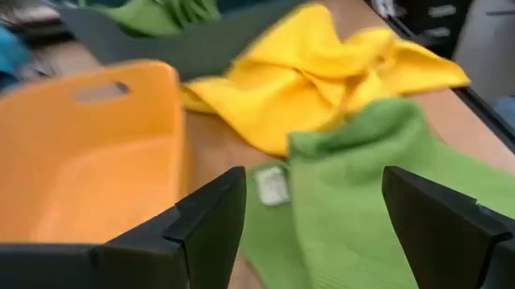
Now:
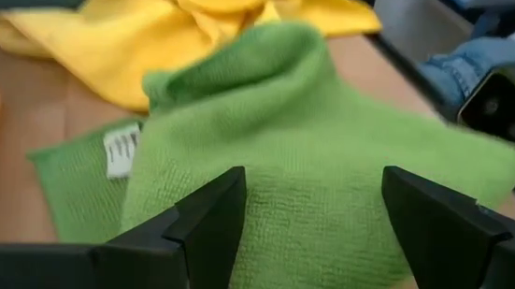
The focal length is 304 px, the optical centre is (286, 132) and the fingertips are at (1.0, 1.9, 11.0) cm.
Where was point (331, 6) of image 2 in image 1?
[421, 63]
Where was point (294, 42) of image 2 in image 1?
[401, 113]
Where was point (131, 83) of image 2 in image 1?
[271, 134]
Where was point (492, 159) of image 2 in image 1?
out of view
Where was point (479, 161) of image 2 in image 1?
out of view
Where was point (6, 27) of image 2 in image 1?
[187, 93]
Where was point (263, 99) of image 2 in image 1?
[378, 159]
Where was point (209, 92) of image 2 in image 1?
[337, 149]
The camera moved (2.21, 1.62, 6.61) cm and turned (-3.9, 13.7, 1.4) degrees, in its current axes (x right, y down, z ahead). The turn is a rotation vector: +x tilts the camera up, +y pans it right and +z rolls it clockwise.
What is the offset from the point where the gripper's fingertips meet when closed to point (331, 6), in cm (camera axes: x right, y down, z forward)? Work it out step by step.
Same point in image 1: (421, 63)
Lens distortion: small
With the camera's turn undone = (421, 63) rotated by (3.9, -13.7, -1.4) degrees = (341, 44)
Parallax in y = 44 - 6 = 38 px
Pixels from centre = 44 - 132 = -88 px
Depth = (focal length * move down - pixels from centre * move ahead) / parallax = (304 * 1.62 - (-88) * 6.61) / 38 = (492.48 - (-581.68)) / 38 = 1074.16 / 38 = 28.3 cm
Right of the camera = (x - centre x) * depth / focal length = (331 - 286) * 28.3 / 304 = 4.2 cm
Down from the camera = (y - centre y) * depth / focal length = (6 - 132) * 28.3 / 304 = -11.7 cm
From the fingertips = (right, down, depth) - fingertips = (4.2, -11.7, 28.3) - (1.0, 1.9, 11.0) = (3.2, -13.6, 17.3) cm
Would the fingertips close on that exact spot? no
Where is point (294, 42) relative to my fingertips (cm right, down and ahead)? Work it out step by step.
Same point in image 1: (401, 113)
Lens distortion: small
With the camera's turn undone = (401, 113) rotated by (3.9, -13.7, -1.4) degrees = (323, 92)
Parallax in y = 92 - 42 = 50 px
Pixels from centre = 92 - 132 = -40 px
Depth = (focal length * move down - pixels from centre * move ahead) / parallax = (304 * 1.62 - (-40) * 6.61) / 50 = (492.48 - (-264.4)) / 50 = 756.88 / 50 = 15.1 cm
Right of the camera = (x - centre x) * depth / focal length = (294 - 286) * 15.1 / 304 = 0.4 cm
Down from the camera = (y - centre y) * depth / focal length = (42 - 132) * 15.1 / 304 = -4.5 cm
From the fingertips = (right, down, depth) - fingertips = (0.4, -4.5, 15.1) - (1.0, 1.9, 11.0) = (-0.6, -6.4, 4.1) cm
Would the fingertips close on that exact spot? no
